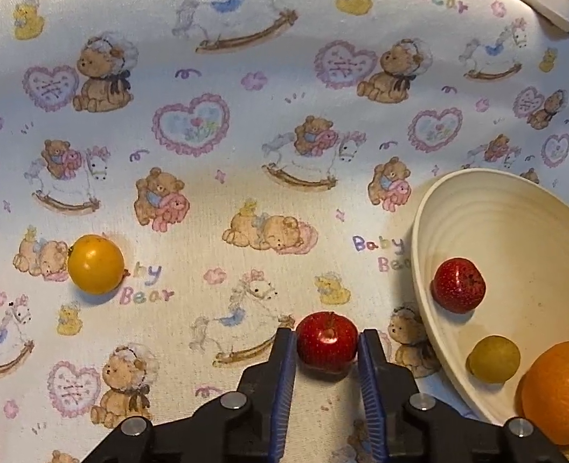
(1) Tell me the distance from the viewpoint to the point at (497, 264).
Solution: From where the picture was taken, the point at (497, 264) is about 17 cm away.
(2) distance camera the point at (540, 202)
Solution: The camera is separated from the point at (540, 202) by 19 cm.
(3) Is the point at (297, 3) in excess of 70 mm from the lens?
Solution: yes
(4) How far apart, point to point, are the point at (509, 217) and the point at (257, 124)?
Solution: A string stretched from the point at (509, 217) to the point at (257, 124) would measure 18 cm.
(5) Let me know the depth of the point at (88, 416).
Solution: The z-distance from the camera to the point at (88, 416) is 11 cm.
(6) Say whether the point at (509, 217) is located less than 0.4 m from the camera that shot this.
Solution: yes
